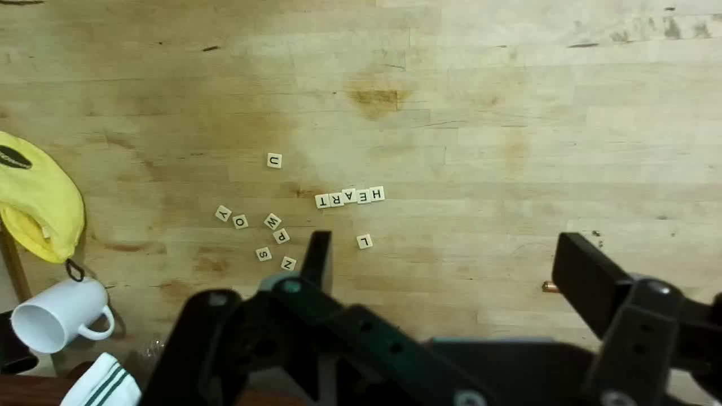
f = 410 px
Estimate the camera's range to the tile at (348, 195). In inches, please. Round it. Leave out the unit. 22
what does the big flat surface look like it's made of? light-colored wood
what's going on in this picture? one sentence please a black gripper is over a light wooden surface with small letter tiles scattered on it, and there's a white mug and some cloth-like items off to the left.
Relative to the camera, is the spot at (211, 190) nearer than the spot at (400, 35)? No
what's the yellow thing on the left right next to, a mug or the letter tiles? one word mug
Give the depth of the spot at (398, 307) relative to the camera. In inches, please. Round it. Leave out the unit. 24
